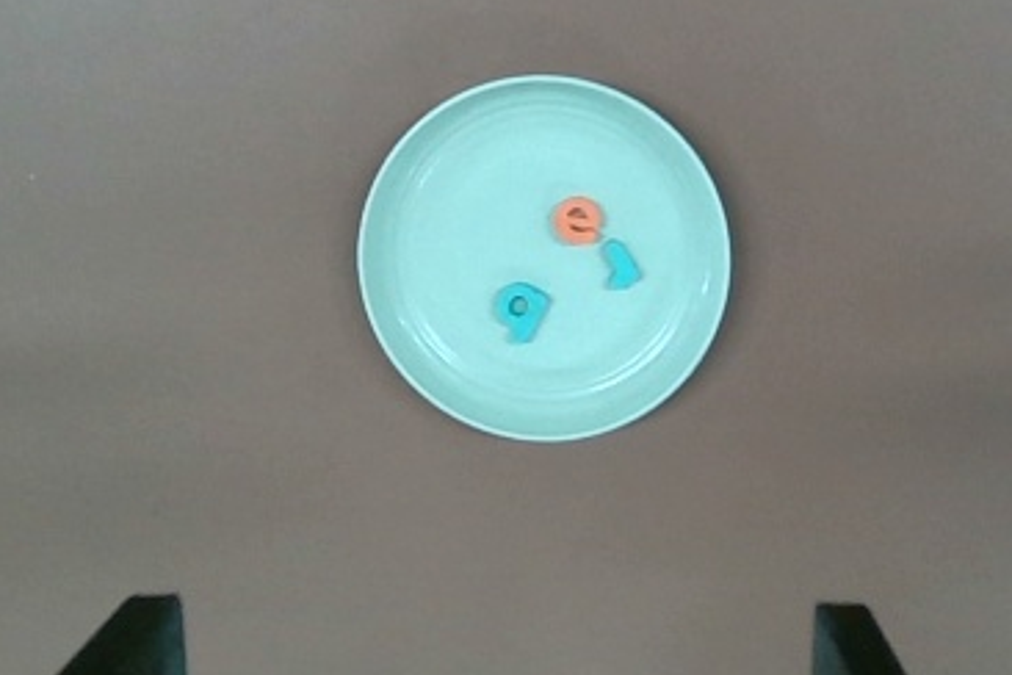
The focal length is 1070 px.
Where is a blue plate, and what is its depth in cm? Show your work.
Position in the image: (546, 247)
Endpoints: (360, 258), (728, 258)
Apparent size = 728 - 360 = 368 px
Physical size ≈ 19.6 cm
Depth = focal length × physical size / apparent size = 1070 × 19.6 / 368 = 57.0 cm
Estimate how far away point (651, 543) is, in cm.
62.1
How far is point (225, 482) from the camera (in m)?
0.63
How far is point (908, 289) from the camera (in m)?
0.58
